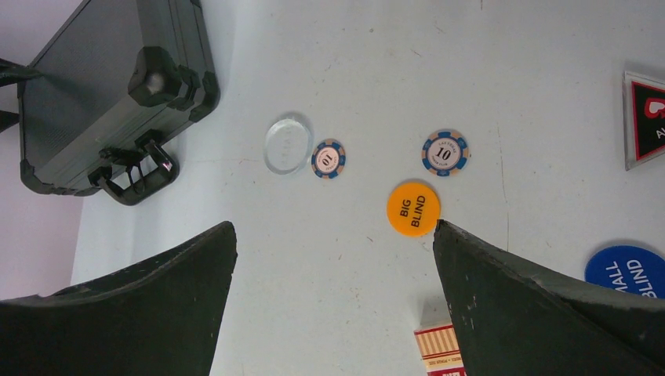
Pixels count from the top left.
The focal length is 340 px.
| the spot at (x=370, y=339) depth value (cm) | 32 |
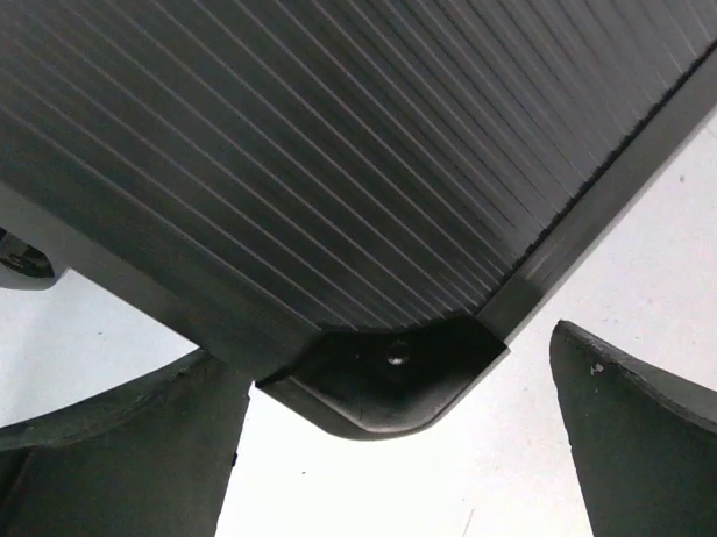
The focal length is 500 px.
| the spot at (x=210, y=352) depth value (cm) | 11 |
